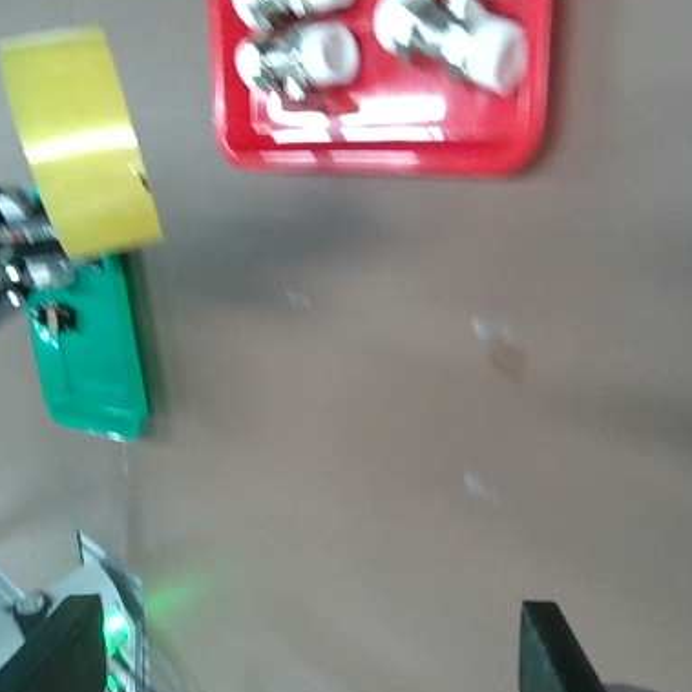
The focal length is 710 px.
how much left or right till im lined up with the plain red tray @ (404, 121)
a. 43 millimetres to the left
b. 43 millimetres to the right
b
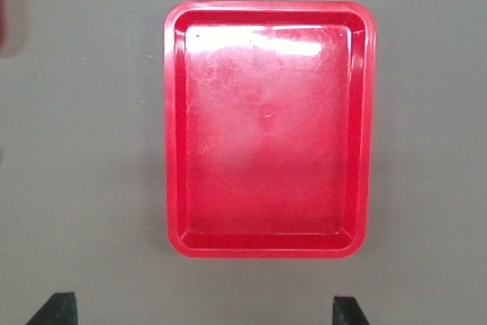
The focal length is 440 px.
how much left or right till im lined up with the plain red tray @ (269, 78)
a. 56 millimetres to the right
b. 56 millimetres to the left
a
